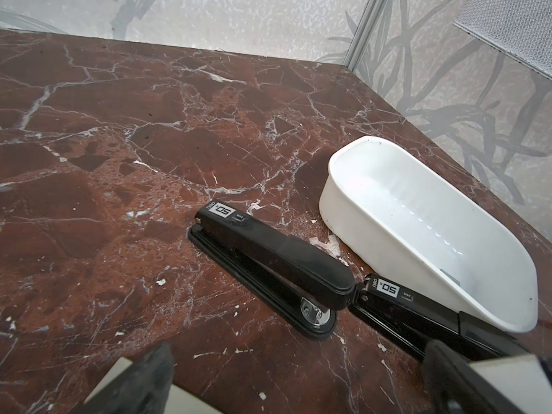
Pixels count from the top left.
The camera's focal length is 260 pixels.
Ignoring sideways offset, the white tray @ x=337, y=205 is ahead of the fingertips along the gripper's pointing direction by 18.8 cm.
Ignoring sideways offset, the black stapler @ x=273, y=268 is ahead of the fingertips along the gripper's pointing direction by 10.9 cm.
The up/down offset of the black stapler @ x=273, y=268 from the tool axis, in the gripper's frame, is 4.8 cm down.
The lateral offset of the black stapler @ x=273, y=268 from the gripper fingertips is 1.8 cm left.
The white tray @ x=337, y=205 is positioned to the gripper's right.
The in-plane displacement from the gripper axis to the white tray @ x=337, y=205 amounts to 4.5 cm right and 3.2 cm down.
